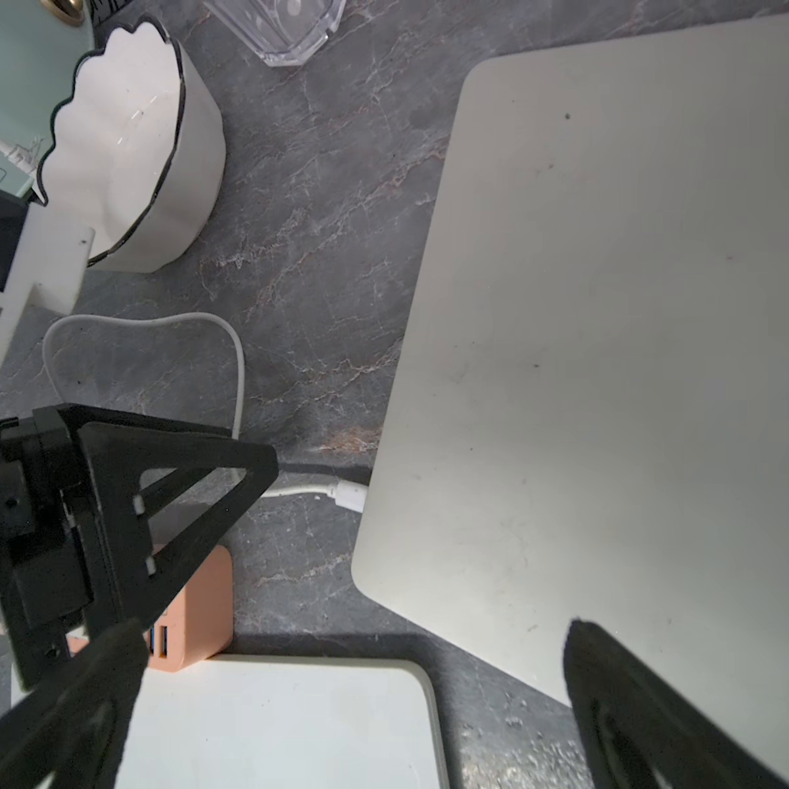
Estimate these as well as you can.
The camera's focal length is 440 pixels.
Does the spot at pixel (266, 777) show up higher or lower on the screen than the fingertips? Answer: Lower.
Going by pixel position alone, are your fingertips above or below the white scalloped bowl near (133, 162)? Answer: Below.
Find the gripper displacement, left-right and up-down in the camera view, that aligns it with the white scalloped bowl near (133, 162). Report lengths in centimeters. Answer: 15.7 centimetres to the left / 8.4 centimetres up.
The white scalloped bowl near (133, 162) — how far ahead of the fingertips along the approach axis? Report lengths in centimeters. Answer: 27.7 centimetres.
